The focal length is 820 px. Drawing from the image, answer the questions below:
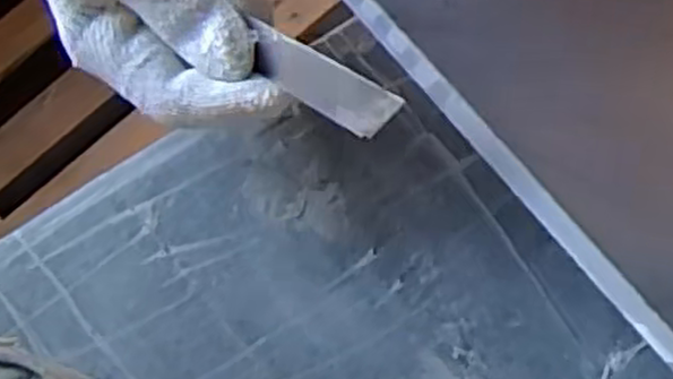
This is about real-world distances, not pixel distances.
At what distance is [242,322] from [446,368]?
8.8 cm

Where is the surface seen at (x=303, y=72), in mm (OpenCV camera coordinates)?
(-11, -39, 285)

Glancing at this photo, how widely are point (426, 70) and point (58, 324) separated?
7.62 inches

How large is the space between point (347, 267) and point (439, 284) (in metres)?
0.040

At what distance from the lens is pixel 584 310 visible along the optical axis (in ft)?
1.094

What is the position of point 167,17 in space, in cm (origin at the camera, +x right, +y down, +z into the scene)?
(-5.9, -6.0, 29.7)

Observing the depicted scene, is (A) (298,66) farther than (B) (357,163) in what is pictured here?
No

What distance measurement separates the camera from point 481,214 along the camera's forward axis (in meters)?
0.351

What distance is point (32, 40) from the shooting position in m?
1.070

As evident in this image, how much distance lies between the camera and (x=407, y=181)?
35.9cm

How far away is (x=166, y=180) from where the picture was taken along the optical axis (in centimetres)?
37.2

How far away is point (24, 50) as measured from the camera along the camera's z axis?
3.508 feet

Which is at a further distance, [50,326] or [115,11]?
[50,326]

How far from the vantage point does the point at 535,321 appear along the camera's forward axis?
334 mm

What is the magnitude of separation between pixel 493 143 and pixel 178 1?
12.1cm

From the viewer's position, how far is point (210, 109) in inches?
11.80

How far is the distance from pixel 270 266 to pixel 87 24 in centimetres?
12.1

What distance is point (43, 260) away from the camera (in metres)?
0.366

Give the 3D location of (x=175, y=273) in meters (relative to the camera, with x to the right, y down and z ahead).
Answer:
(-0.069, 0.037, 0.357)

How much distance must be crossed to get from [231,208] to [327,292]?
5.7 centimetres
